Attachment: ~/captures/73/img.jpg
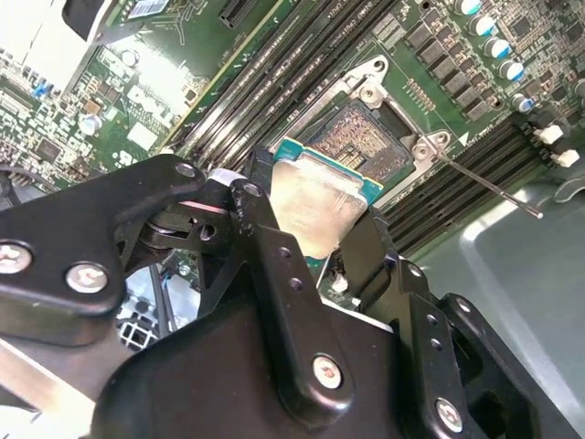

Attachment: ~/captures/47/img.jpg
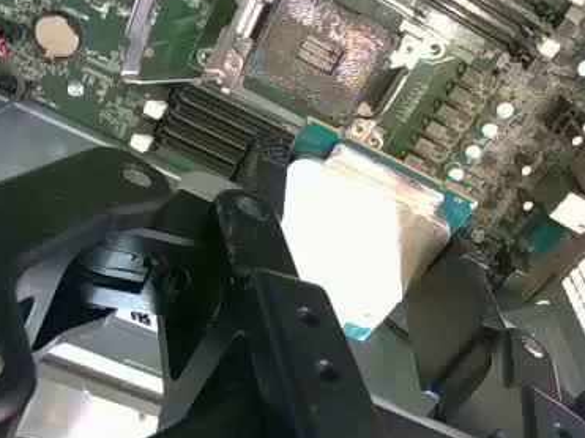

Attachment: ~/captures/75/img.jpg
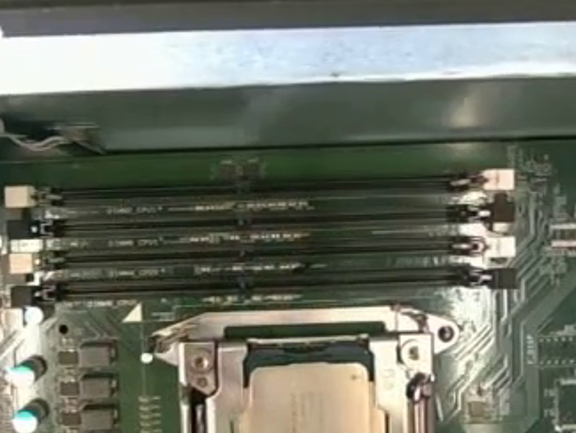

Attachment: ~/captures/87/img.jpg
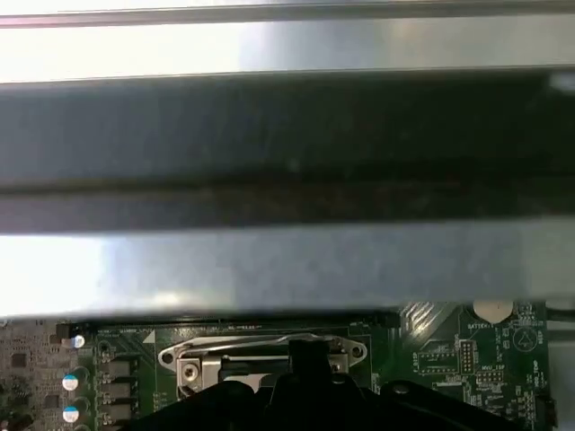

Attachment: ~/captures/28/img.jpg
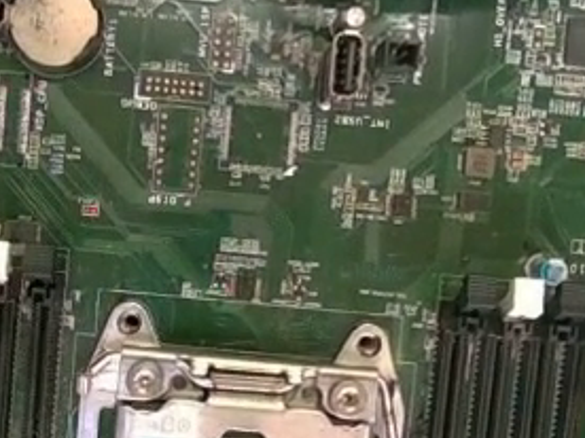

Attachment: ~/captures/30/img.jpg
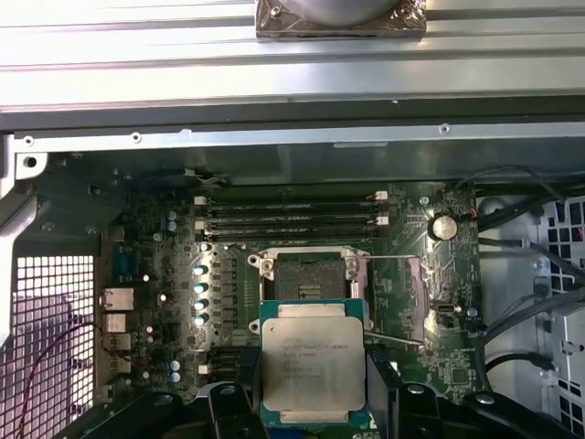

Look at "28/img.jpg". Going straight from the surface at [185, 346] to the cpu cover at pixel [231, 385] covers 0.014 m.
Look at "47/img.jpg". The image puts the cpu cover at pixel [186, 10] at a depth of 0.295 m.
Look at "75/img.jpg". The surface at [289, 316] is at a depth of 0.231 m.
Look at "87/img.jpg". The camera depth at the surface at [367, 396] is 0.106 m.
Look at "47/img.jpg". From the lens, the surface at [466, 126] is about 0.318 m away.
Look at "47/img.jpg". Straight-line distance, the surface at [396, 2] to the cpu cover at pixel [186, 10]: 0.096 m.
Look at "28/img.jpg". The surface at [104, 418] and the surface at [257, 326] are 0.041 m apart.
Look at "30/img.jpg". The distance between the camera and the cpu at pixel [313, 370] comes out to 0.151 m.
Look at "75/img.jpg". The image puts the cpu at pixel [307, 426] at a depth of 0.225 m.
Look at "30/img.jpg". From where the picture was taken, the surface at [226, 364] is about 0.296 m away.
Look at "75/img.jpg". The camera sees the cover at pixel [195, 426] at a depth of 0.225 m.
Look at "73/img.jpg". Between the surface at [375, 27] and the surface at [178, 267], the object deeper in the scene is the surface at [178, 267].
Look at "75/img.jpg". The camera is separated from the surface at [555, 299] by 0.245 m.
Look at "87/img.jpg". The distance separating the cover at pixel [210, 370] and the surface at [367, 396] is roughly 0.090 m.
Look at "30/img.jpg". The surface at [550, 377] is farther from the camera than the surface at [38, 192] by 0.127 m.
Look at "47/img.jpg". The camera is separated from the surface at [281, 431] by 0.070 m.
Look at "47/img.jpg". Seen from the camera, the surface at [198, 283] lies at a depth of 0.107 m.
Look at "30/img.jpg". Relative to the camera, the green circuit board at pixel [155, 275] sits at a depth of 0.307 m.
